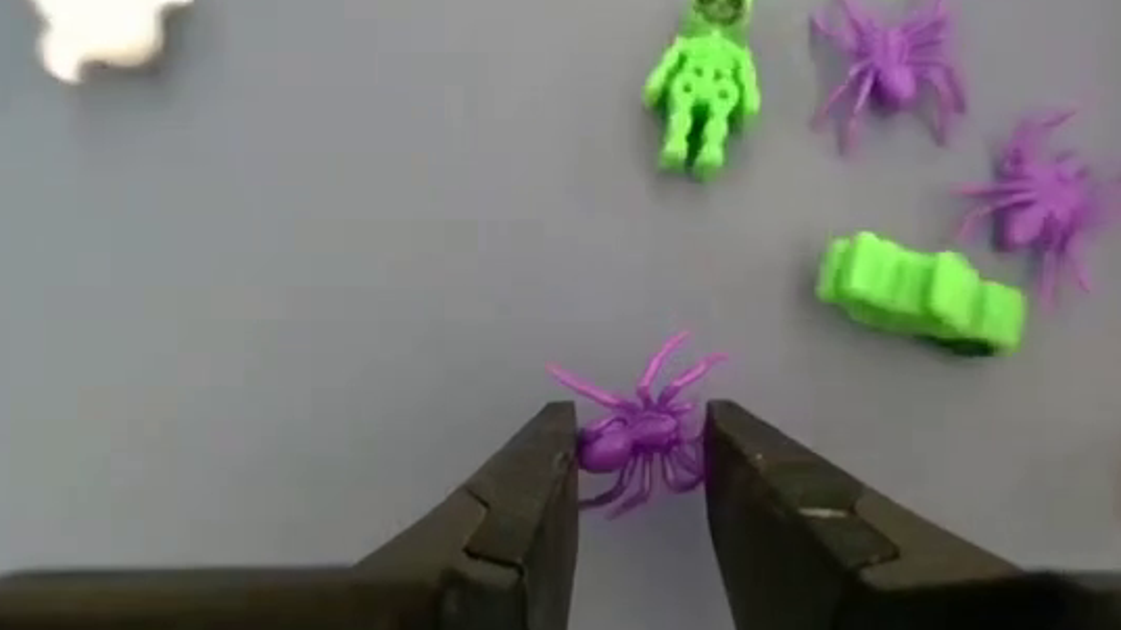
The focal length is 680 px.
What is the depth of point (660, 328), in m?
0.120
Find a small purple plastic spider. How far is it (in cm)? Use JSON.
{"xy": [635, 432], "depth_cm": 10.1}
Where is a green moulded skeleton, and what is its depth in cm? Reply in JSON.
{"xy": [702, 74], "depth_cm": 11.6}
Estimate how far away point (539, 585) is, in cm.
6.4
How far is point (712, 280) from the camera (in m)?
0.121
